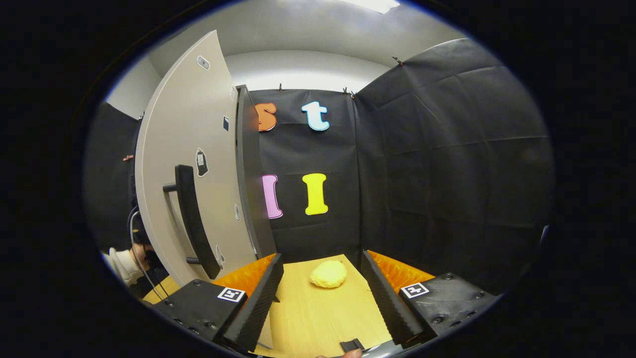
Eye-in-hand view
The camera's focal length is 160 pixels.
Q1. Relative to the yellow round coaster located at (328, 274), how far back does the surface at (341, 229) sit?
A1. 57.3 cm

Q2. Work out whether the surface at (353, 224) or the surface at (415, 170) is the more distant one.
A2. the surface at (353, 224)

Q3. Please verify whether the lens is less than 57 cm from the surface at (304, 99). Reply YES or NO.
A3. NO

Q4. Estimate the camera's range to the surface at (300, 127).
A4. 112.0 cm

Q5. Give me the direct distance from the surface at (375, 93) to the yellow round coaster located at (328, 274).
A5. 129.7 cm

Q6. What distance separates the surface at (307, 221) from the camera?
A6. 111.0 cm

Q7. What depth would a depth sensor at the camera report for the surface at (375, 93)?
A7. 93.9 cm

